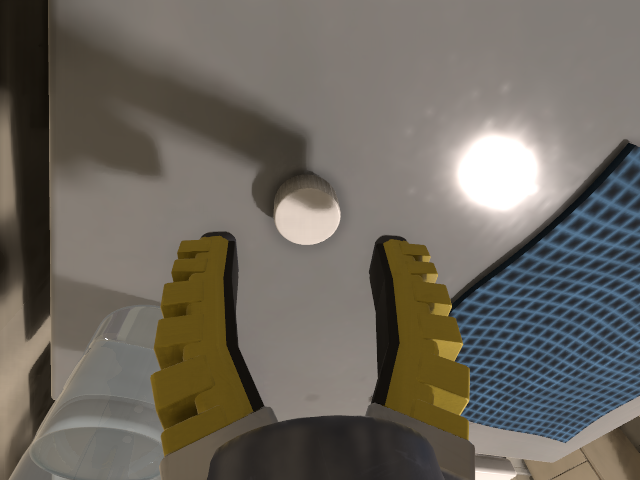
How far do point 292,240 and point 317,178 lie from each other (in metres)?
0.034

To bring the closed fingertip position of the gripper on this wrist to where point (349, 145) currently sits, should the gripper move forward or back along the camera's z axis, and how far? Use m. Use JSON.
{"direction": "forward", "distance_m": 0.036}

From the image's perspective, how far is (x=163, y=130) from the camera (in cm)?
14.6

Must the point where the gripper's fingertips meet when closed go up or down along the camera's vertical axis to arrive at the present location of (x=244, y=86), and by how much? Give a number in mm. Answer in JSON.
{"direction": "up", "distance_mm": 79}

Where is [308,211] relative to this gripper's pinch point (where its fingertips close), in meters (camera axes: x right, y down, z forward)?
(-0.001, -0.028, 0.036)

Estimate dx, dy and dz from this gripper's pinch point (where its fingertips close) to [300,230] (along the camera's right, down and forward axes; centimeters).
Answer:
(-0.5, -1.9, 4.2)

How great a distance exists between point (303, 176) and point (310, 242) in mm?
34

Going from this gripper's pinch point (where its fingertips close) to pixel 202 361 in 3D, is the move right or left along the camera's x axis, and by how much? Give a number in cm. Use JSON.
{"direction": "left", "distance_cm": 2.3}

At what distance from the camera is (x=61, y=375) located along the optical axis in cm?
24.0

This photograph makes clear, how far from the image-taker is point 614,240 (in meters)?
0.202

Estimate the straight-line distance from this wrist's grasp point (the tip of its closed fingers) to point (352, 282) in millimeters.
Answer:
93

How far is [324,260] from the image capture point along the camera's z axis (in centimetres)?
19.7

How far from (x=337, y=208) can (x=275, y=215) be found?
0.030 metres

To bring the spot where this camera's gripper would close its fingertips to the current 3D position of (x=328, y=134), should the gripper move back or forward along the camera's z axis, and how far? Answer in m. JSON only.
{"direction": "forward", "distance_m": 0.032}

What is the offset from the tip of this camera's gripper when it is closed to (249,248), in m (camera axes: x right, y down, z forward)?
(-0.036, -0.009, 0.066)

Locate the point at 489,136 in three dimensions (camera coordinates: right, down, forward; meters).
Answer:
(0.083, -0.051, 0.160)

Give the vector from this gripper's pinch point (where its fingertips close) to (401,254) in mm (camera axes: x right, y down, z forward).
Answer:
(34, -9, -2)

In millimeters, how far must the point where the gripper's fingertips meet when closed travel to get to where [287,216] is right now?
46

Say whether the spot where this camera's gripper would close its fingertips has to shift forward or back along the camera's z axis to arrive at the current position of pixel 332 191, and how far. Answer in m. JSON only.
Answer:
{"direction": "forward", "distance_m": 0.043}

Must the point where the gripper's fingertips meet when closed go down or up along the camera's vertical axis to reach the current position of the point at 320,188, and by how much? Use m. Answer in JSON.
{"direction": "up", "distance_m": 0.038}
